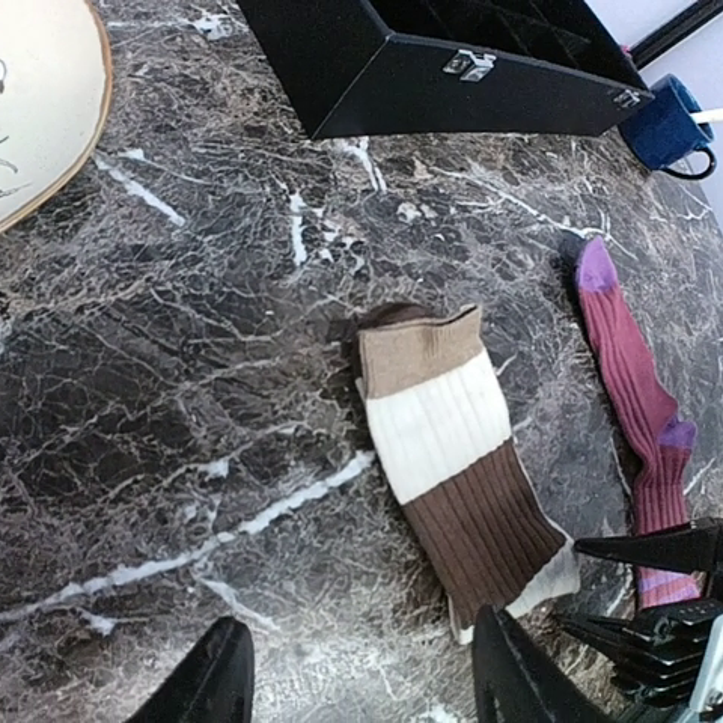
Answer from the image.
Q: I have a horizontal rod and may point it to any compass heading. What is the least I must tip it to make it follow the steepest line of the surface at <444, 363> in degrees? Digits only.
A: 27
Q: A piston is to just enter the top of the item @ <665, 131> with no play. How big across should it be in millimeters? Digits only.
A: 82
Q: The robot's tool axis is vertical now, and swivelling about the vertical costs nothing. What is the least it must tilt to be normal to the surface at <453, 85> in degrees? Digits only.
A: 87
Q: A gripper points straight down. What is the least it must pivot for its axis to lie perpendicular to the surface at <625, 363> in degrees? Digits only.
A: 3
